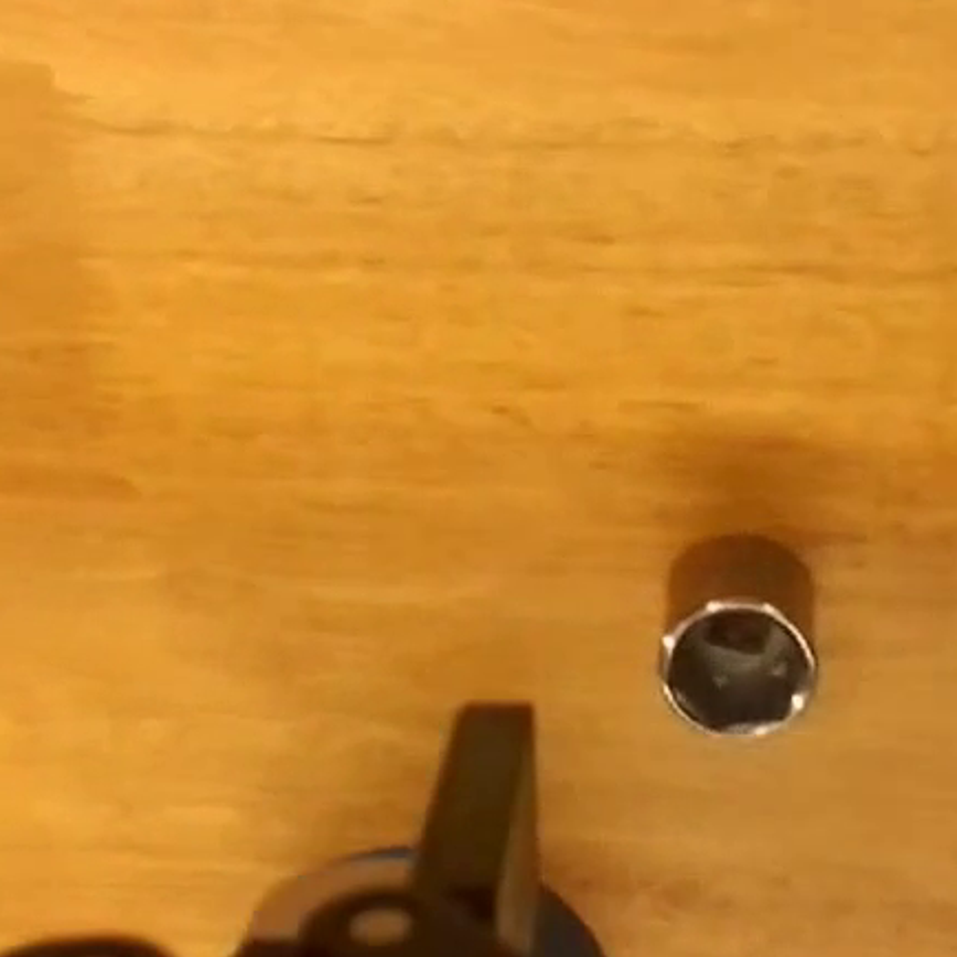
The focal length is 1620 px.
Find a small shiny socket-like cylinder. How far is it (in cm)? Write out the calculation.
Location: (737, 636)
Endpoints: (739, 536), (739, 735)
Span in pixels = 735 - 536 = 199 px
Physical span ≈ 3.6 cm
Distance from the camera = focal length · physical span / span in pixels = 1620 · 3.6 / 199 = 29.3 cm
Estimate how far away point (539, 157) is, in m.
0.269
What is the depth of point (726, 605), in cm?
26.7
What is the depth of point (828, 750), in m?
0.312
